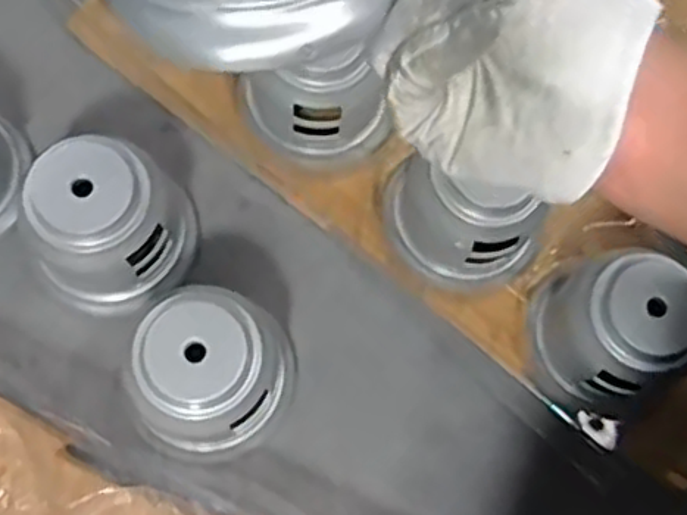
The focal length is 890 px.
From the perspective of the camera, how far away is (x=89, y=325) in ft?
1.625

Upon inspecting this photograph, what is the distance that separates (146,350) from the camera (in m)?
0.410

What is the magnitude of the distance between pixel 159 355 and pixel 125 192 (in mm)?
81

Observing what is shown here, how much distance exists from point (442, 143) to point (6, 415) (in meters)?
0.291

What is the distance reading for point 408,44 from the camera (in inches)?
10.39

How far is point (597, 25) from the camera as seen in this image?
26.7 centimetres

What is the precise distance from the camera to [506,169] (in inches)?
11.10

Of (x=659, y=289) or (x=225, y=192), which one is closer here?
(x=659, y=289)

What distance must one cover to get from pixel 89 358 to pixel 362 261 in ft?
0.524

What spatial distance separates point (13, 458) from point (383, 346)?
0.200m

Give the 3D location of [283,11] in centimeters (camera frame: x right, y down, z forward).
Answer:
(-1.8, -7.2, 25.8)

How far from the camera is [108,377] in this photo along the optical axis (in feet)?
1.593

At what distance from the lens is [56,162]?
0.422 m

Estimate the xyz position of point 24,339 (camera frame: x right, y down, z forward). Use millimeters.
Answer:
(-172, 44, 483)

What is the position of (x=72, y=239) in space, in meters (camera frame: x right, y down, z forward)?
(-0.128, -0.009, 0.422)

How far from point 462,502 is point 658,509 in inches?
4.19

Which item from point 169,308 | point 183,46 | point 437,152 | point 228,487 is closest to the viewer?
point 183,46

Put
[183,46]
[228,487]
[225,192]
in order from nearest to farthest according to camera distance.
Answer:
1. [183,46]
2. [228,487]
3. [225,192]

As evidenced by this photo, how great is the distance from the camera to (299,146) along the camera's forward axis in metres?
0.502

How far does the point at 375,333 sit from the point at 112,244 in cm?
15.4

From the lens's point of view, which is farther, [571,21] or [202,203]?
[202,203]

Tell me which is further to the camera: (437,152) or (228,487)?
(228,487)

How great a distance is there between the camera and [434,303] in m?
0.497
